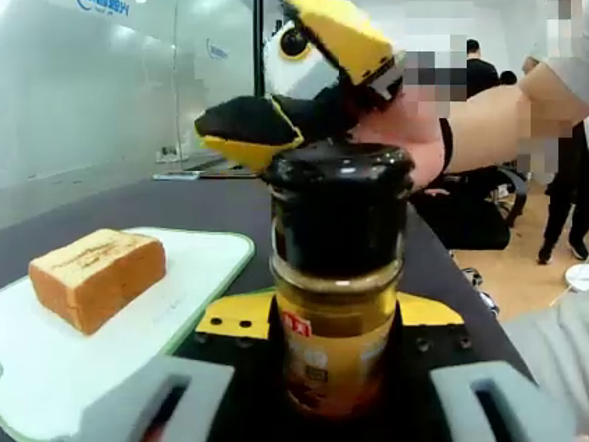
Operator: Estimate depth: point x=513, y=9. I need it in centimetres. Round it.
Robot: Around 181 centimetres
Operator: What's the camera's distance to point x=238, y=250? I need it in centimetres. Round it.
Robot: Around 29 centimetres
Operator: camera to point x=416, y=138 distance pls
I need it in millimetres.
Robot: Around 204 millimetres
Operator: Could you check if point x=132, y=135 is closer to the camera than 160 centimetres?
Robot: Yes
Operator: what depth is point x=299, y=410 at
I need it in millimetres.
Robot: Around 100 millimetres
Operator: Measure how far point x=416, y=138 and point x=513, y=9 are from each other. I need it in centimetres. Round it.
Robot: Around 341 centimetres
